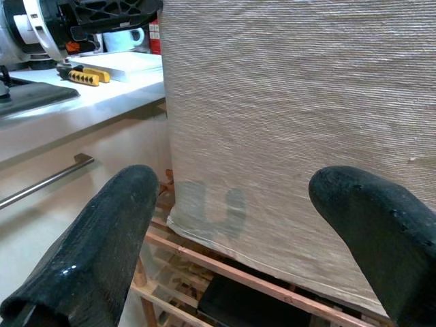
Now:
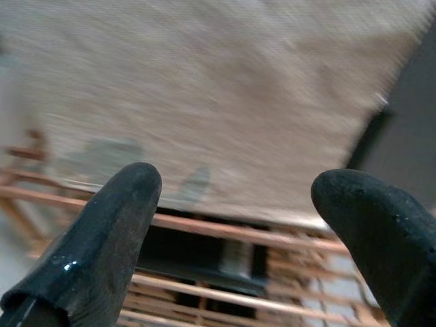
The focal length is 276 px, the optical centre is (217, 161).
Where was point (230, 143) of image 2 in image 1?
hidden
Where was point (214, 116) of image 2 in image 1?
hidden
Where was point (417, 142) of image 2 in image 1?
out of view
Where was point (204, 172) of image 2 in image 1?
[308, 248]
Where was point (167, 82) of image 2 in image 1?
[290, 172]
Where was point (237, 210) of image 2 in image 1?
[336, 292]
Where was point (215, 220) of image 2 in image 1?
[311, 296]
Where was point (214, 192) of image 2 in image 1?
[315, 269]
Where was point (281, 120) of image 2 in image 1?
hidden
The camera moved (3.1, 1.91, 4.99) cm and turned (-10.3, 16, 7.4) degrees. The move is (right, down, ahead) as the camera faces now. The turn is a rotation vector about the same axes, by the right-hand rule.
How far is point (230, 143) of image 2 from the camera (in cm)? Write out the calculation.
Match in image 1: hidden, so can't triangulate
Depth ≈ 23.4 cm
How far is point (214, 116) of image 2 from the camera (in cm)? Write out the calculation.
Match in image 1: hidden, so can't triangulate
Depth ≈ 21.9 cm
